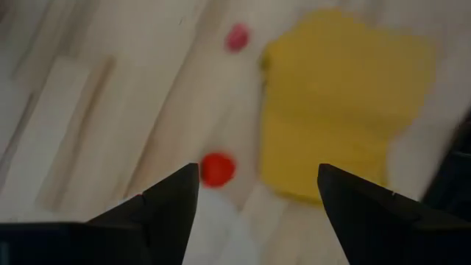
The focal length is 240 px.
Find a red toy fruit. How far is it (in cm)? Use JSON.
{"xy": [218, 165], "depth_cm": 26.2}
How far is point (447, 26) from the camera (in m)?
0.28
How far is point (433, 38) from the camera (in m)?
0.28
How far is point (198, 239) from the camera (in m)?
0.29
